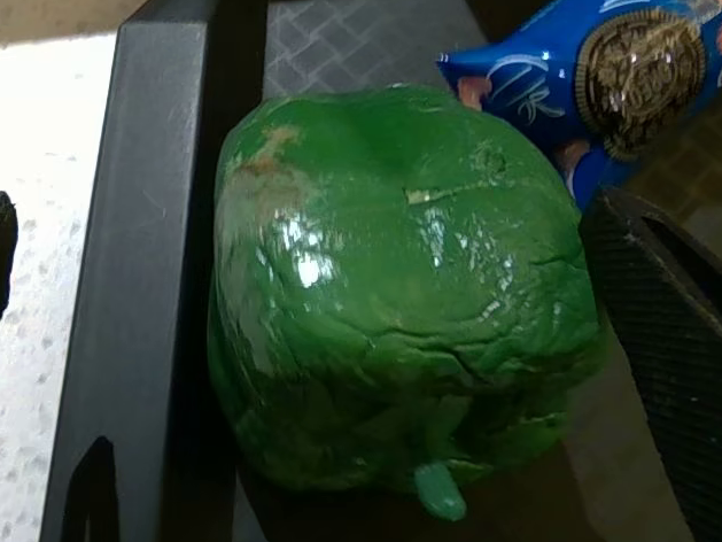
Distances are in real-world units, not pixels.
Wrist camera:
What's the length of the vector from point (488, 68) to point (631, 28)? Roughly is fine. 0.04 m
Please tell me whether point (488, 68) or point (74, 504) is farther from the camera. point (488, 68)
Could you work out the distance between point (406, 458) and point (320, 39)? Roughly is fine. 0.14 m
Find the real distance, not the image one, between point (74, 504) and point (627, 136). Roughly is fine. 0.16 m
